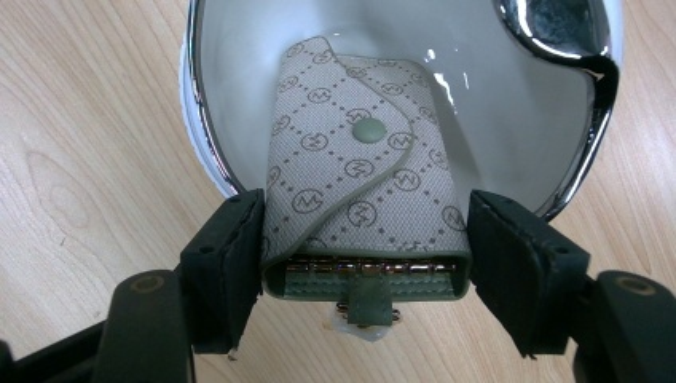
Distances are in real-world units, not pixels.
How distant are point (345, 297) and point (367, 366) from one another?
0.151 metres

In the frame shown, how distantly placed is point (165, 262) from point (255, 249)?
12.6 centimetres

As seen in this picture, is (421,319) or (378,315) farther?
(421,319)

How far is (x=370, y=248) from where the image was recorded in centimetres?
8.4

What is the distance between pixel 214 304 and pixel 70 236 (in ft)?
0.513

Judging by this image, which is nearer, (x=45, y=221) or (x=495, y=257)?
(x=495, y=257)

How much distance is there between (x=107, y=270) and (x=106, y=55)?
4.30 inches

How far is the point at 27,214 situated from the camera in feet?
0.563

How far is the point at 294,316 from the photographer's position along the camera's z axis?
0.200m

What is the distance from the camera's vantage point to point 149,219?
0.181 meters

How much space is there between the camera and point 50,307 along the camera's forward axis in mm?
179

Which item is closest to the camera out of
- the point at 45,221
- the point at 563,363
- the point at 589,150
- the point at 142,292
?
the point at 142,292

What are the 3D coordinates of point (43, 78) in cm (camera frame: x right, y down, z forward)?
(-14.1, -5.4, 16.5)

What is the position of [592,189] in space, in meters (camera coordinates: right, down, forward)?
(0.164, -0.001, 0.222)

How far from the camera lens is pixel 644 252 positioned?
23.4 cm

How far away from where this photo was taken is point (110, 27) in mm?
167

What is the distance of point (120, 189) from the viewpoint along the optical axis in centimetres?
17.7
